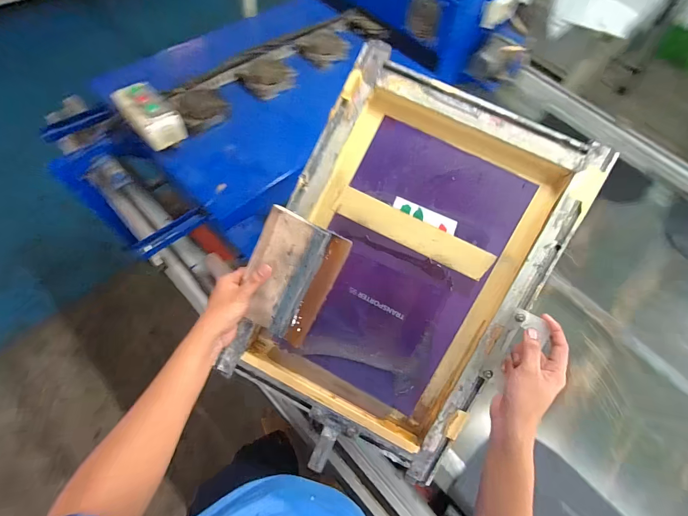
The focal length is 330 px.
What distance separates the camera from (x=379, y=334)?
1.751 ft

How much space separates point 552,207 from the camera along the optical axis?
0.469 m

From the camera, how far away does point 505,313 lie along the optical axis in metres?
0.484

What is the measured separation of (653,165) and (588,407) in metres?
0.875

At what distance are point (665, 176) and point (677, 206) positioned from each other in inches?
4.21

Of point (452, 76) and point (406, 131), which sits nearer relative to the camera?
point (406, 131)

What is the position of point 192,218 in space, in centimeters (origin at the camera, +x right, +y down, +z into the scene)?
(-34.6, -9.1, 74.4)

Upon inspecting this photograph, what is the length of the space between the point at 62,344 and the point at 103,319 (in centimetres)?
15.6

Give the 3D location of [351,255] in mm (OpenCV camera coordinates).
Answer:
(13, -3, 533)

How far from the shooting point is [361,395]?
0.548 metres

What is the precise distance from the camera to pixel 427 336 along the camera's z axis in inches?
20.70

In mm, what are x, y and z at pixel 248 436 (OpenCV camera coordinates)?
(-365, 684, 1246)

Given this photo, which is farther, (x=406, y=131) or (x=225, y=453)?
(x=225, y=453)

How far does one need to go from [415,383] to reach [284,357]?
223mm

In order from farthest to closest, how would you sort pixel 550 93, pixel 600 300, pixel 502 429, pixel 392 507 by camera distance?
pixel 550 93 > pixel 600 300 > pixel 392 507 > pixel 502 429

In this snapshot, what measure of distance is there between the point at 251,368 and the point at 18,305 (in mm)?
1573

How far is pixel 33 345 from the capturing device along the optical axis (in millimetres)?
1268

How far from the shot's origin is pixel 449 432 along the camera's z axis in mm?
497

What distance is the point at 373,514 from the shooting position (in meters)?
0.597

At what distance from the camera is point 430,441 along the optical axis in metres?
0.502

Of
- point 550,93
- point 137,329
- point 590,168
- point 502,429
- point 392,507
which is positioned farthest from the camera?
point 137,329

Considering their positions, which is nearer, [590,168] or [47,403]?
[590,168]

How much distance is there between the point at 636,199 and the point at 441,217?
2.578 ft
